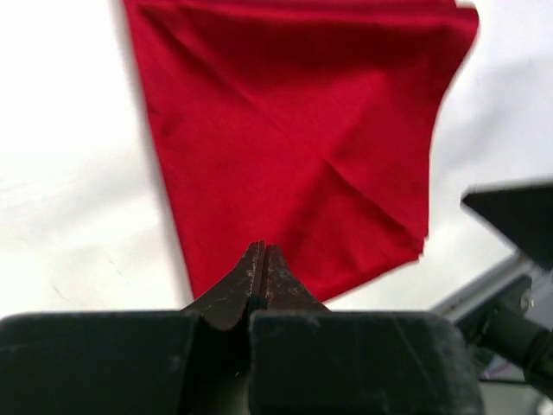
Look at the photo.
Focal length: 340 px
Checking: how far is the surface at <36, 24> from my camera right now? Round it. Around 16 centimeters.
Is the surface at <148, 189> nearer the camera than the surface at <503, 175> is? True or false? True.
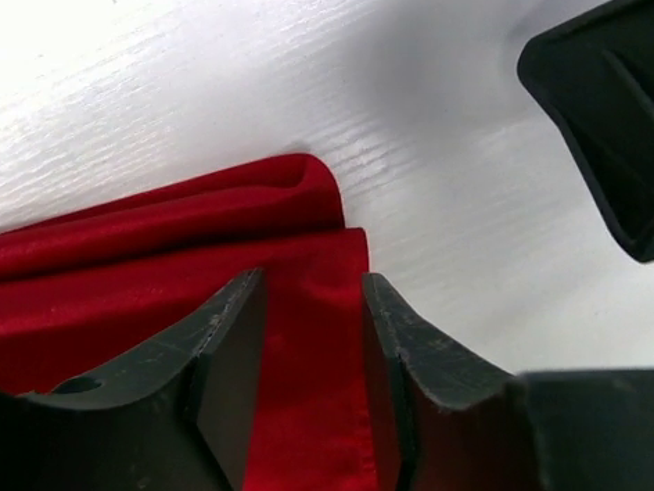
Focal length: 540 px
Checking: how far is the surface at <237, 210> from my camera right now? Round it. Around 17 centimeters.
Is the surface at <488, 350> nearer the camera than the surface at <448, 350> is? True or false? False.
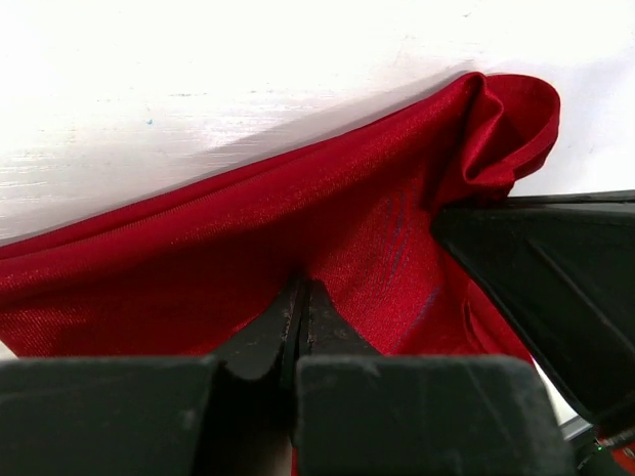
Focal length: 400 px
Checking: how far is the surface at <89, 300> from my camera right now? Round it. Around 11 centimeters.
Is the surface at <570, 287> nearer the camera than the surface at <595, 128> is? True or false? True.
